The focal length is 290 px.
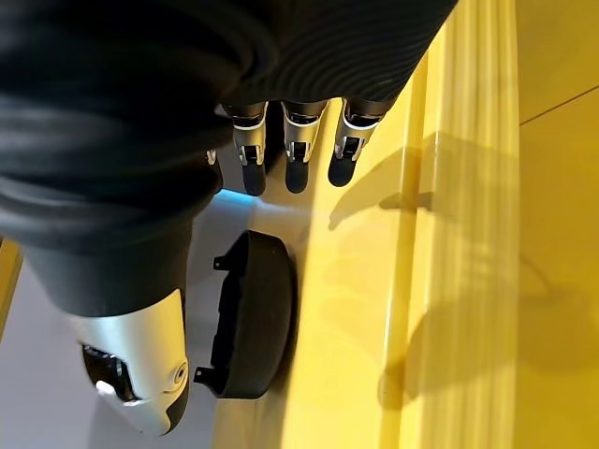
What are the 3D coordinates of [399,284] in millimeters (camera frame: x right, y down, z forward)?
(47, 19, 121)

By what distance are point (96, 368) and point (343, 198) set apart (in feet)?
0.507

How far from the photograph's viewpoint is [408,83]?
0.448ft

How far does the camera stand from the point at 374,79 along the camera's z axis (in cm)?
7.9

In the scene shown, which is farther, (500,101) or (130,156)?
(500,101)

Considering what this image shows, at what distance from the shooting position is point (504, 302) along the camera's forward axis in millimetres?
114

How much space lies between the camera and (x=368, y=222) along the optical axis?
0.502ft

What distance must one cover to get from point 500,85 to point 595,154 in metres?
0.219

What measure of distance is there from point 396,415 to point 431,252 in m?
0.063

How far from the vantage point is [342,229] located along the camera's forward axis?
18.3 centimetres

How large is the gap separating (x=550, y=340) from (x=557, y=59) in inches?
11.16

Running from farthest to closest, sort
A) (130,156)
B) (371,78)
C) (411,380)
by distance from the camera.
(411,380)
(371,78)
(130,156)

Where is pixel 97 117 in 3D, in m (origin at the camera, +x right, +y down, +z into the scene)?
(-0.027, -0.018, 0.043)

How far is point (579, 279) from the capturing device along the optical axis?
0.254 m

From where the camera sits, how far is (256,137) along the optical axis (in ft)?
0.476

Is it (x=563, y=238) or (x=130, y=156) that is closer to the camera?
(x=130, y=156)

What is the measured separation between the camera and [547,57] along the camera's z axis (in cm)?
31.2

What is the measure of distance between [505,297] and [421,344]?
40 mm

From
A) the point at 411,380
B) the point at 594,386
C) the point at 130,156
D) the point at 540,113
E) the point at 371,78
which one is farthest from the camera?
the point at 540,113

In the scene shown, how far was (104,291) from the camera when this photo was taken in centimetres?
6.2

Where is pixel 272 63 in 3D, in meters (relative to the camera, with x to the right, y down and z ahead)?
(-0.003, -0.038, 0.064)

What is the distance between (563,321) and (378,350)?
0.249m

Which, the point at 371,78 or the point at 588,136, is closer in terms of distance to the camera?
the point at 371,78
